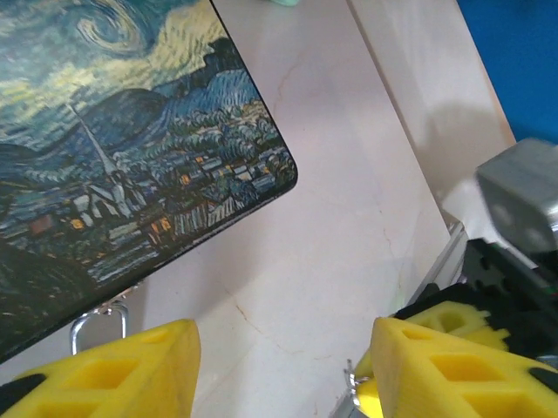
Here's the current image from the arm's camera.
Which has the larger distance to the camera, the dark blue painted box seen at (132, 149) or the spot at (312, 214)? For the dark blue painted box seen at (132, 149) versus the spot at (312, 214), the deeper object is the spot at (312, 214).
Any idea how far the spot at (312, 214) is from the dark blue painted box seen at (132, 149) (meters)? The spot at (312, 214) and the dark blue painted box seen at (132, 149) sit about 0.223 m from each other.
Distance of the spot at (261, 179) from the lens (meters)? The camera sees the spot at (261, 179) at a depth of 0.183 m.
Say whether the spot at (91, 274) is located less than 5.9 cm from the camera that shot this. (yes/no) no
